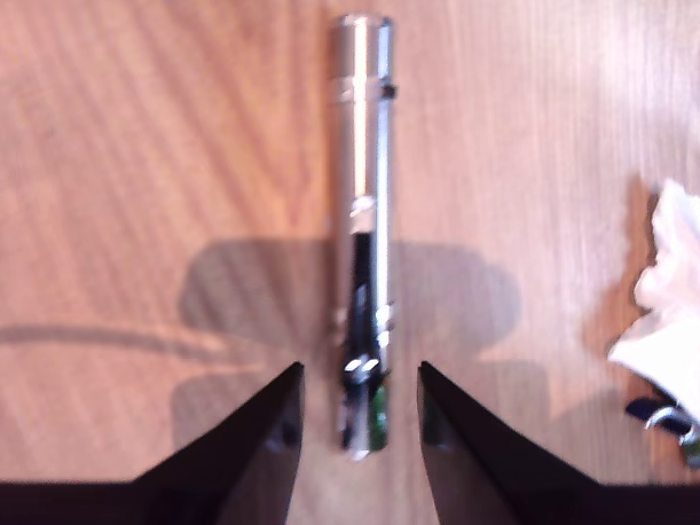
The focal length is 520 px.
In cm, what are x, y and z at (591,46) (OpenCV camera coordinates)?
(7.7, -6.9, 16.8)

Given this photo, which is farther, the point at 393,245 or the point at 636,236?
the point at 636,236

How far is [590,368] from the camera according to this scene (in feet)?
0.617

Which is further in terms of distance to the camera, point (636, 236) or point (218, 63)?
point (636, 236)

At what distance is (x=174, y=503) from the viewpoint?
0.060 metres

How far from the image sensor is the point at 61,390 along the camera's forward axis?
0.435 ft

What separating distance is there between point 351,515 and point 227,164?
0.115 m

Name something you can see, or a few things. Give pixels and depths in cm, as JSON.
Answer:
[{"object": "crumpled white tissue", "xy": [673, 290], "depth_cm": 18.0}, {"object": "pointer", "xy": [363, 210], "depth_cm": 13.8}]

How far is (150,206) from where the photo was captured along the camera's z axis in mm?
133

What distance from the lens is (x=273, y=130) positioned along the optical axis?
14.0 centimetres

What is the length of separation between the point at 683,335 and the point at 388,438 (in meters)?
0.107

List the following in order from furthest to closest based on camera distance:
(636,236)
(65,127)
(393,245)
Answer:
1. (636,236)
2. (393,245)
3. (65,127)

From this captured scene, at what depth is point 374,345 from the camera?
0.143m

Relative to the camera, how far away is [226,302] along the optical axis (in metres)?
0.143

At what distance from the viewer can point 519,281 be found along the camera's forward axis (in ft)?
0.567

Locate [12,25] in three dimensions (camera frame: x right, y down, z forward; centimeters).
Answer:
(-7.6, -5.4, 11.8)

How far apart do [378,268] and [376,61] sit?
0.175ft

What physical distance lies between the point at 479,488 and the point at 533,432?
0.357 ft
